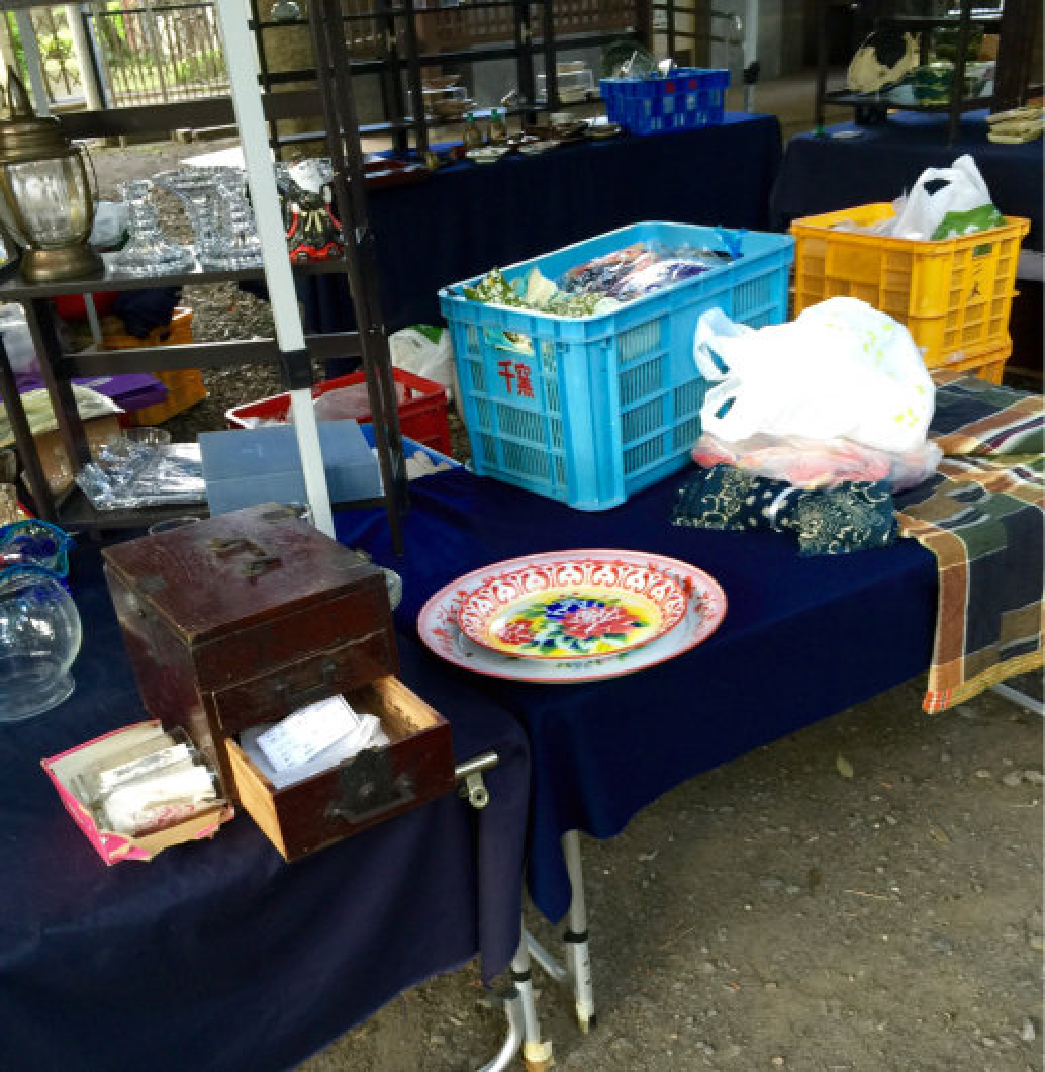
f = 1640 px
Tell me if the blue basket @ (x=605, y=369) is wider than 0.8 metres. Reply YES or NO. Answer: NO
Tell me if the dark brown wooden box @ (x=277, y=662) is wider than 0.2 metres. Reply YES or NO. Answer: YES
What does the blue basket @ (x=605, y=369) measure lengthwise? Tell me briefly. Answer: The length of the blue basket @ (x=605, y=369) is about 0.56 metres.
